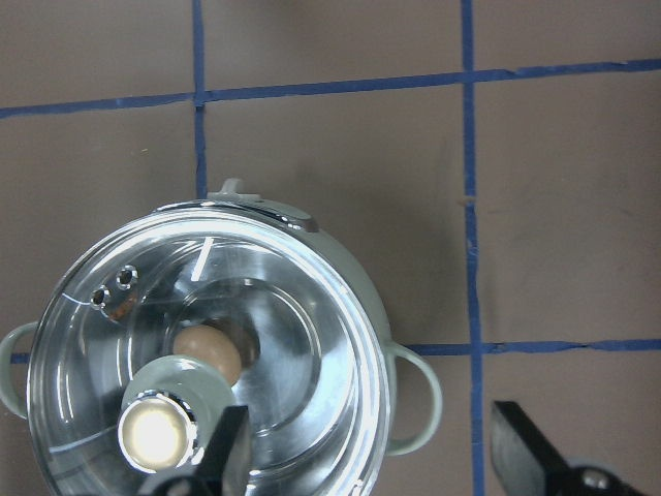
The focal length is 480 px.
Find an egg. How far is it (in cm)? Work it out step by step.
Location: (205, 343)
Edge pixels: (179, 331), (240, 366)
Span in pixels = sqrt((240 - 179)**2 + (366 - 331)**2) = 70 px
Real span ~ 5.5 cm
Depth = focal length * real span / span in pixels = 480 * 5.5 / 70 = 37.7 cm
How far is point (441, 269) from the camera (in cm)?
42.1
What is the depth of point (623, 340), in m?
0.407
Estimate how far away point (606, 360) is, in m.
0.408
